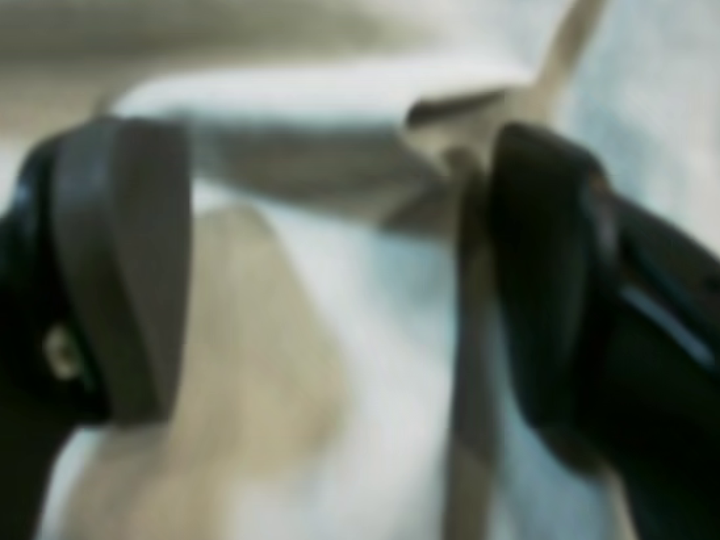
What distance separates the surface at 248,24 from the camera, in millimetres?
about 114 mm
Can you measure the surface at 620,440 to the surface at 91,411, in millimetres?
about 64 mm
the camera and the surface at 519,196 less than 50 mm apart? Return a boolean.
false
